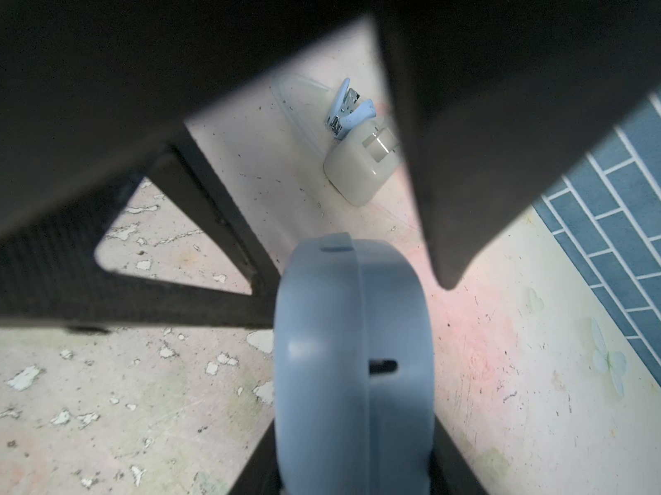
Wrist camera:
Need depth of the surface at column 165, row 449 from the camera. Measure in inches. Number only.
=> 6.8
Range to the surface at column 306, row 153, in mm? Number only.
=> 286
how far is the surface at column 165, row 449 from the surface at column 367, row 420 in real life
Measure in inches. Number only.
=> 6.8
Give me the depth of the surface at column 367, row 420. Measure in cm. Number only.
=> 6.3
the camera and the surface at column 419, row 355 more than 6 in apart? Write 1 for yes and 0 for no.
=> 0
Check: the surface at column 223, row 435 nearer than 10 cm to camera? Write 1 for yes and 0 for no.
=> 0
